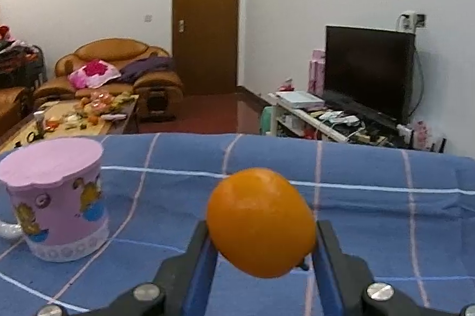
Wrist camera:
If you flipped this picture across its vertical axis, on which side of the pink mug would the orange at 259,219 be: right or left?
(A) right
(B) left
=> B
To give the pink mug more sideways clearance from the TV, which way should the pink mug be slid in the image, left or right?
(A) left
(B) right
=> A
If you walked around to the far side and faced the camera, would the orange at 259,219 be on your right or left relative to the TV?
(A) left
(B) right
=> B
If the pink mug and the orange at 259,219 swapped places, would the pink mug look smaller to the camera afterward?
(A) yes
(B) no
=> B
